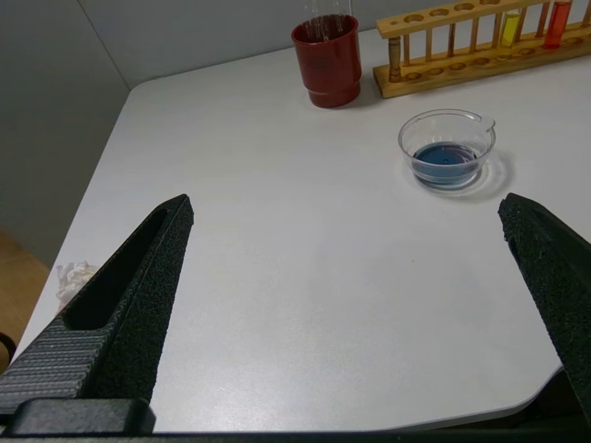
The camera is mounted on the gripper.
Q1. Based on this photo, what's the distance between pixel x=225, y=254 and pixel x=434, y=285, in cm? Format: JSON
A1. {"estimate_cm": 19.2}

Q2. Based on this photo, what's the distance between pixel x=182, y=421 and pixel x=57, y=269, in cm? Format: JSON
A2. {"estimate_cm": 23.2}

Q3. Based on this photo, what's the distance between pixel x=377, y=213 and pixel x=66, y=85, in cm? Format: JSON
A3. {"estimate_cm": 62.8}

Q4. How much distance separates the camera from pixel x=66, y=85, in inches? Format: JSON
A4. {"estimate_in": 27.9}

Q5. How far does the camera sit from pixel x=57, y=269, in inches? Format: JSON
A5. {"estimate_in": 16.5}

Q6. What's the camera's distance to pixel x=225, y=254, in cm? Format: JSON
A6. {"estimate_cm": 38.1}

